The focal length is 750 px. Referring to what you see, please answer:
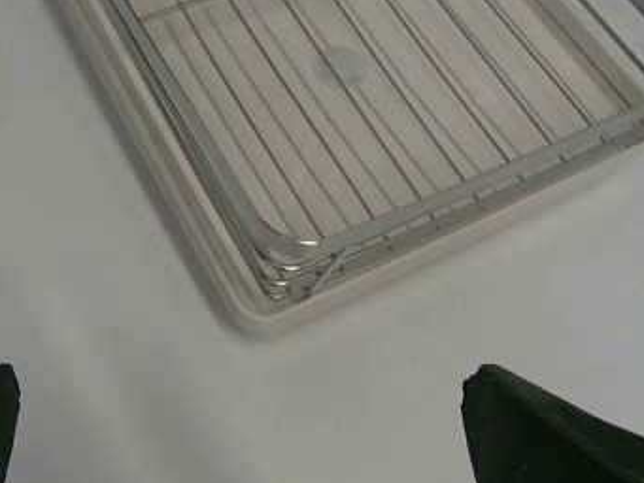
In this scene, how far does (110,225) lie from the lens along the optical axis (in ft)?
1.41

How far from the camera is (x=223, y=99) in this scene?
0.47 m

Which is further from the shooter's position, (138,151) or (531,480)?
(138,151)

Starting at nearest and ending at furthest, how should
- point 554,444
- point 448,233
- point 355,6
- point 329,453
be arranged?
point 554,444 < point 329,453 < point 448,233 < point 355,6

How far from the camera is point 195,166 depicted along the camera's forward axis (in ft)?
1.30

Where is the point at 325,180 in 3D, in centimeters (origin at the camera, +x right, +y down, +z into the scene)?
(0.2, -3.6, 45.0)

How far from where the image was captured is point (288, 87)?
1.565 feet

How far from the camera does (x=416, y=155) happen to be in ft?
1.54

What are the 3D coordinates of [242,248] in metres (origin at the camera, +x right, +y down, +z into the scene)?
(-0.040, 0.003, 0.371)

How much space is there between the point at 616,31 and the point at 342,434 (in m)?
0.35

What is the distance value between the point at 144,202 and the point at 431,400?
20.1 centimetres

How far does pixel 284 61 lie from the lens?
48.8 centimetres

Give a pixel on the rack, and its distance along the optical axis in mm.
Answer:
[391, 59], 503 mm

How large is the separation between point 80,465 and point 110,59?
0.25 m

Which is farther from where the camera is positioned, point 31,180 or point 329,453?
point 31,180

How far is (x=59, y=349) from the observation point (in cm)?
38.9

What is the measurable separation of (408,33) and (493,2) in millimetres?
70

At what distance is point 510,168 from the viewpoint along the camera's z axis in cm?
34.1
